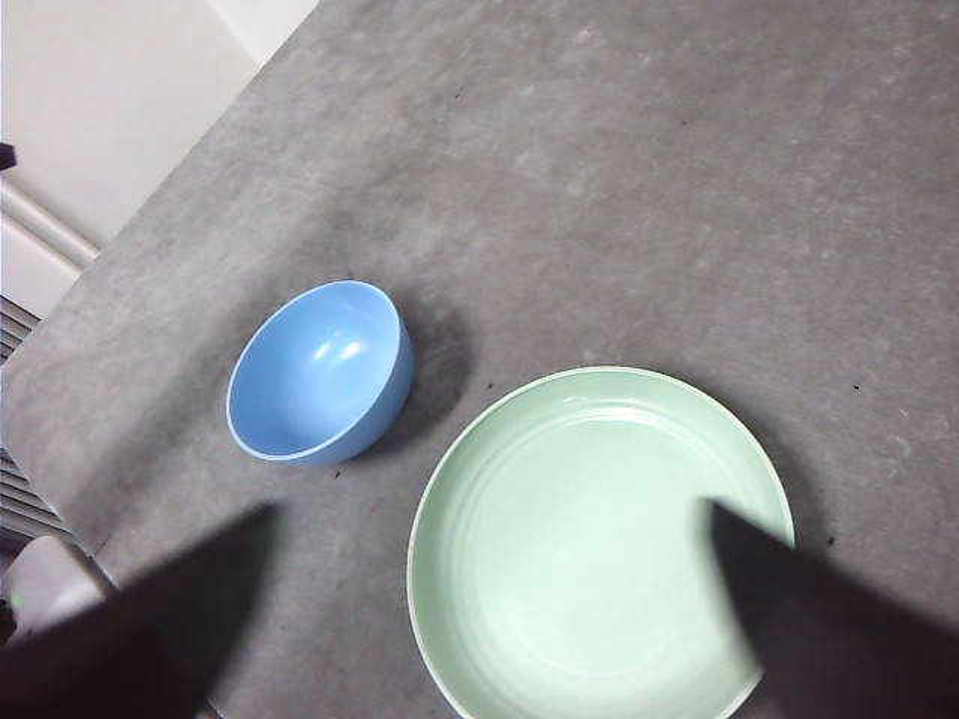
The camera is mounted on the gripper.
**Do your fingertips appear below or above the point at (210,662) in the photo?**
above

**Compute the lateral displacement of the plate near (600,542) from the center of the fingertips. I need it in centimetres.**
right by 5.6

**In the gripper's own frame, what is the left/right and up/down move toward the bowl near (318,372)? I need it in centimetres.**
left by 12.9, down by 12.0

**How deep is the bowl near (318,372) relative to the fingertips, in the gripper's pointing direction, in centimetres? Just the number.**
36.0

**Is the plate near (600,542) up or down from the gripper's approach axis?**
down

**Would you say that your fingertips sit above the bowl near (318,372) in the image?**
no

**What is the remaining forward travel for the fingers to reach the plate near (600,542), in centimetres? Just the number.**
19.2

